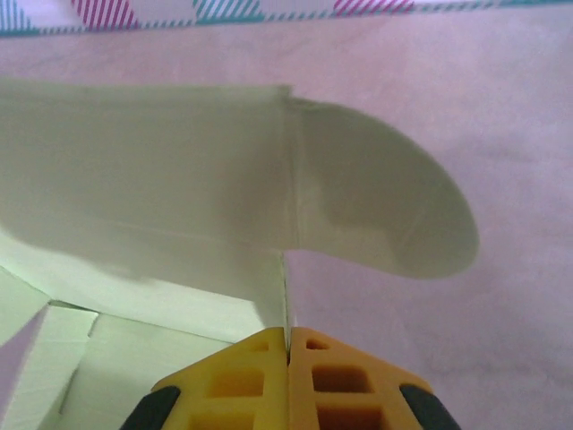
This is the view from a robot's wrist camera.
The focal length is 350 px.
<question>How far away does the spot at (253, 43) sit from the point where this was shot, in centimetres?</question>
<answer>38.4</answer>
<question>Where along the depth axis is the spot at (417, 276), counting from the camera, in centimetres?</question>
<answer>22.1</answer>
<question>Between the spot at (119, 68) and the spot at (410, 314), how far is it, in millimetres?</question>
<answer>403</answer>
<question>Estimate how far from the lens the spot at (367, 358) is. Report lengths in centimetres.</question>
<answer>7.2</answer>
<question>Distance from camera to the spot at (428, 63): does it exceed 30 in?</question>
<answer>Nope.</answer>
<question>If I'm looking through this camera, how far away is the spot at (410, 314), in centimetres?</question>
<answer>21.5</answer>
